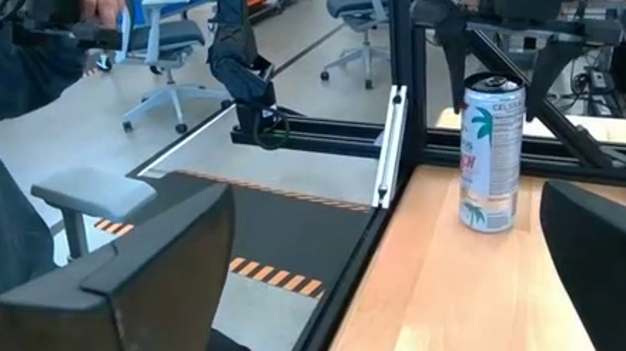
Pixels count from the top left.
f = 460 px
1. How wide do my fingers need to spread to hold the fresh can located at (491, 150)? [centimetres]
About 5.6 cm.
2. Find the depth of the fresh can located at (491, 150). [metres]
About 0.432 m.
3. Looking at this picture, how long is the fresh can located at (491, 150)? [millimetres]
About 161 mm.
